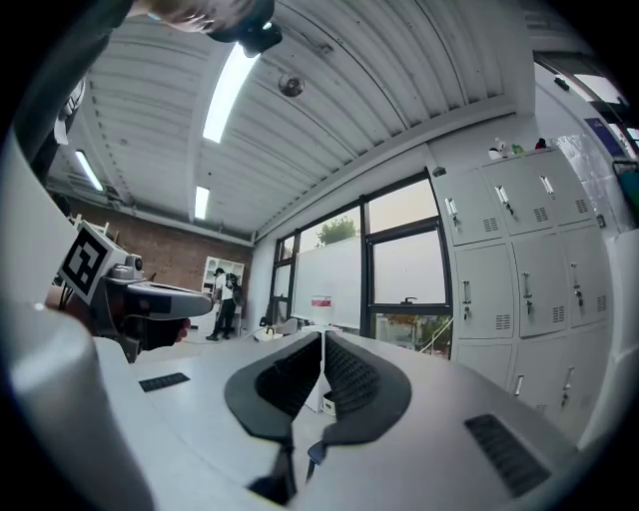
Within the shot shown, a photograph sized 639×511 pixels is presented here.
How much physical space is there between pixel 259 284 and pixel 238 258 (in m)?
1.209

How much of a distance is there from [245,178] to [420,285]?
2.935 meters

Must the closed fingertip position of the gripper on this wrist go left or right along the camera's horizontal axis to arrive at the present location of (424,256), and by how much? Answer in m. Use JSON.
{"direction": "right", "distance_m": 1.064}

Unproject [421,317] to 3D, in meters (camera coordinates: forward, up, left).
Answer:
(1.320, -0.623, -1.008)

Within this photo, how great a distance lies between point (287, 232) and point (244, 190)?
4.574ft

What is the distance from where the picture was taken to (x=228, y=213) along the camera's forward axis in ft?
10.716

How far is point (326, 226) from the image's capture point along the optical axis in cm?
272.0

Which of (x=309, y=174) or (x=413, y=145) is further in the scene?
(x=309, y=174)

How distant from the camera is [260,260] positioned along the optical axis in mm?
3937

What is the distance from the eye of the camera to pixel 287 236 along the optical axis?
3765mm

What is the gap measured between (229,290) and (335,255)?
2649mm

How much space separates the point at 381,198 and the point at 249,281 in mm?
4058

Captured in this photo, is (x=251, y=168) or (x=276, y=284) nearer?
(x=251, y=168)

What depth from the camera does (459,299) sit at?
575 millimetres

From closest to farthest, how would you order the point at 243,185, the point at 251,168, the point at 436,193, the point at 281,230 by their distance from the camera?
the point at 436,193 < the point at 251,168 < the point at 243,185 < the point at 281,230

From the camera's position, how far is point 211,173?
2020mm

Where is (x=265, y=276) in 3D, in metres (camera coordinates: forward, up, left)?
(3.677, -0.514, 1.451)

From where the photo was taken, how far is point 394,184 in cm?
180.6

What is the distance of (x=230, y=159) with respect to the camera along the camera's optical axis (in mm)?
1803

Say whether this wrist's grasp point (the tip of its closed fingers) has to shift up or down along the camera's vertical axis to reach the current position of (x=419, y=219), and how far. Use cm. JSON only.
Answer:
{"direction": "up", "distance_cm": 47.6}

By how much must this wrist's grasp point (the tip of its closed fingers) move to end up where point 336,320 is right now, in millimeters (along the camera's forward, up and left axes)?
(1969, -870, -214)

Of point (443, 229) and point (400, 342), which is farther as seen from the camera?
point (400, 342)

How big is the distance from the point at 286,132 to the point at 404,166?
4.855 ft

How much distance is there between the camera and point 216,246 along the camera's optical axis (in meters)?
3.842

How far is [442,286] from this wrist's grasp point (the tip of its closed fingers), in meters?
1.609

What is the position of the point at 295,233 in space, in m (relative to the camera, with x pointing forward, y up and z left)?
(3.417, 0.542, 0.630)

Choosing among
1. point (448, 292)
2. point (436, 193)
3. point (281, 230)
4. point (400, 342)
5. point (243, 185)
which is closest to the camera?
point (436, 193)
